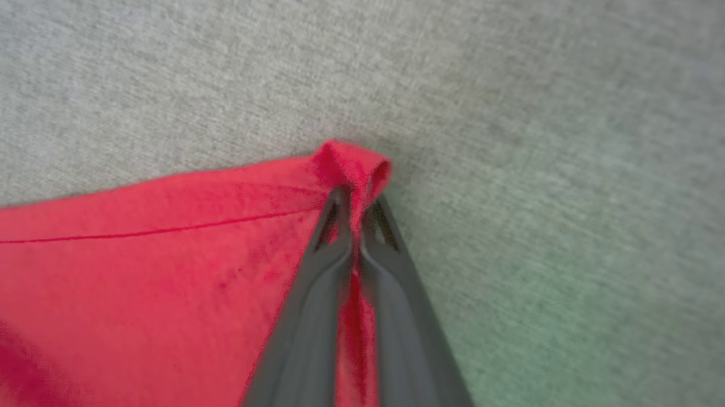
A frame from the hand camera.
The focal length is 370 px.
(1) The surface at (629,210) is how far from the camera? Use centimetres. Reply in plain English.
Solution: The surface at (629,210) appears at a camera distance of 8.5 centimetres.
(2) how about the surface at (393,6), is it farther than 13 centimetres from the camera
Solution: Nope.
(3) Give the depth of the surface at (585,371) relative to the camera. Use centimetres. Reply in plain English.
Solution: The distance between the lens and the surface at (585,371) is 9.7 centimetres.
